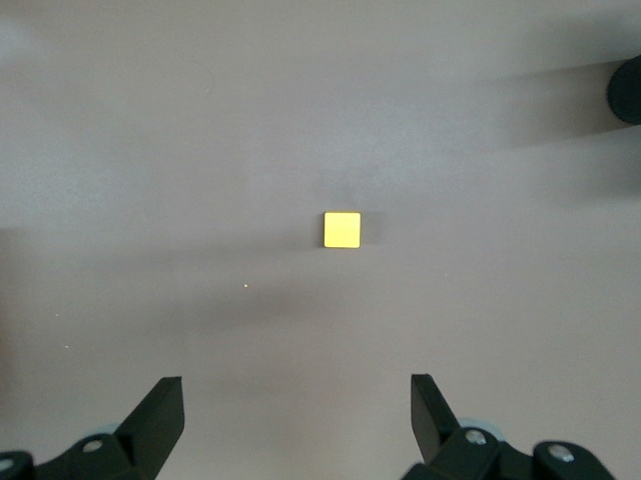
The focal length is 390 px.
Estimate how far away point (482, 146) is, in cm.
57.6
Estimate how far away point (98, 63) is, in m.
0.57
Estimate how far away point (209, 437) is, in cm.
65.4
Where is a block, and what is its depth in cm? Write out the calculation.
Location: (341, 230)
Endpoints: (324, 230), (361, 230)
Span in pixels = 361 − 324 = 37 px
Actual span ≈ 5.4 cm
Depth = focal length × actual span / span in pixels = 390 × 5.4 / 37 = 56.9 cm
